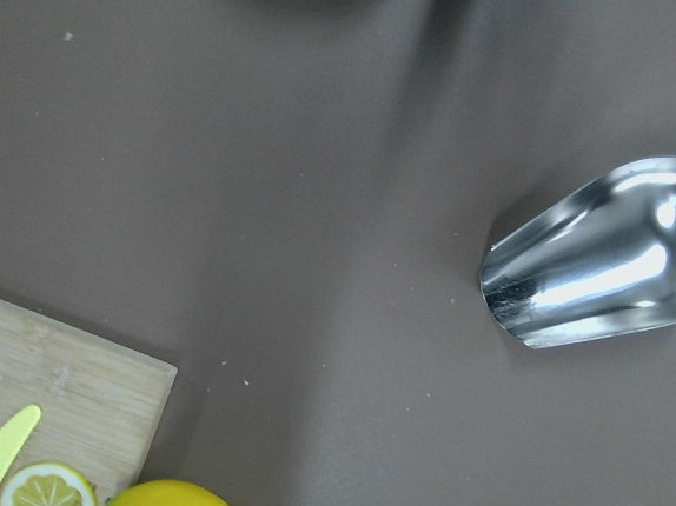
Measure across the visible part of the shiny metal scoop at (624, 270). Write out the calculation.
True size: about 9.4 cm
Opposite edges: (598, 179), (641, 330)
Size in pixels = sqrt((641 - 598)^2 + (330 - 179)^2) = 157 px
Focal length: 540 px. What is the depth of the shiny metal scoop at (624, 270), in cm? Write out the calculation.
Depth = focal length * true size / size in pixels = 540 * 9.4 / 157 = 32.3 cm
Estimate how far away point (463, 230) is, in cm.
34.7
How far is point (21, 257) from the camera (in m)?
0.35
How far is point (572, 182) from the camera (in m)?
0.35
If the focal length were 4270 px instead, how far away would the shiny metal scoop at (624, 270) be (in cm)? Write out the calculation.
Depth = focal length * true size / size in pixels = 4270 * 9.4 / 157 = 255.7 cm
